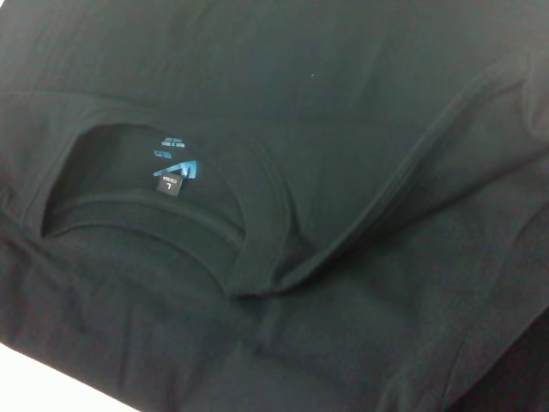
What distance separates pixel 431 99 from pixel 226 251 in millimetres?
142

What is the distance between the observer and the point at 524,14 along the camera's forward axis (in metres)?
0.279

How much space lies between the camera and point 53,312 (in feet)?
1.100

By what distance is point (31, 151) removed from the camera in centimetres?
41.3

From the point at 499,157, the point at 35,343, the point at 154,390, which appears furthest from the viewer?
the point at 35,343

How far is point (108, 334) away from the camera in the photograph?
31.0 centimetres

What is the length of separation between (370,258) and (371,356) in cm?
4.7

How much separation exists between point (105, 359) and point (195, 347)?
6.0 centimetres

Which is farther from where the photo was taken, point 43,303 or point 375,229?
point 43,303

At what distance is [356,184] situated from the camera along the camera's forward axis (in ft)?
0.918

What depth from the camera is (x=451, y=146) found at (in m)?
0.258

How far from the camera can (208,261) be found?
0.301 meters

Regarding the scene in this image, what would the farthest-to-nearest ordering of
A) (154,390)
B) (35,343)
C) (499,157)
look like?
(35,343) > (154,390) > (499,157)

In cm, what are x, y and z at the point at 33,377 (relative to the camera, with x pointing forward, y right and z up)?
(31.9, -14.9, -10.3)

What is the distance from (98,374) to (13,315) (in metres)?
0.092

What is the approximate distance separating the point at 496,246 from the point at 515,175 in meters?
0.035

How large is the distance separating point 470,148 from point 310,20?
15.0cm

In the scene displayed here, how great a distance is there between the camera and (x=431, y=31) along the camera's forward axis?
0.983ft

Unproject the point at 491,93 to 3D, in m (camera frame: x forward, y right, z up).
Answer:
(0.264, 0.106, 0.057)

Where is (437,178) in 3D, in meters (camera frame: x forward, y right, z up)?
(0.255, 0.077, 0.014)

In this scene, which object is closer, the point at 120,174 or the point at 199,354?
the point at 199,354

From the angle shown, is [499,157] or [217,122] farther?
[217,122]

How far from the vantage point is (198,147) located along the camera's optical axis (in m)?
0.339
